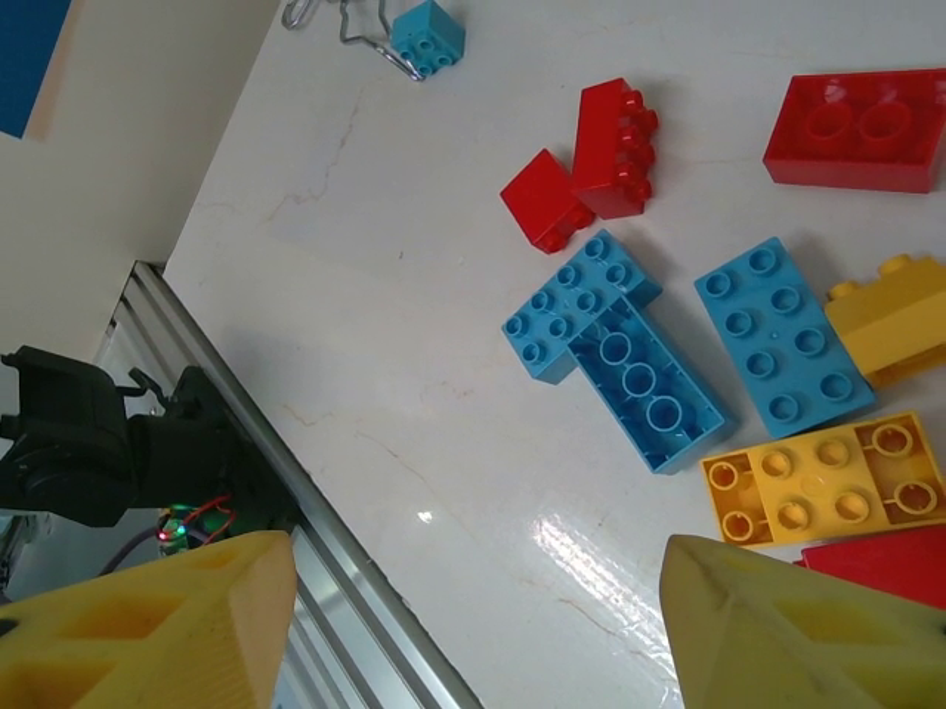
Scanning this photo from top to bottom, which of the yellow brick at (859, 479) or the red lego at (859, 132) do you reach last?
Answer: the yellow brick
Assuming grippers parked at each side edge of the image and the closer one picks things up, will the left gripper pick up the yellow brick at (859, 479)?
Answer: no
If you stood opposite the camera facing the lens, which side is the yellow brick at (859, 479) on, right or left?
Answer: left
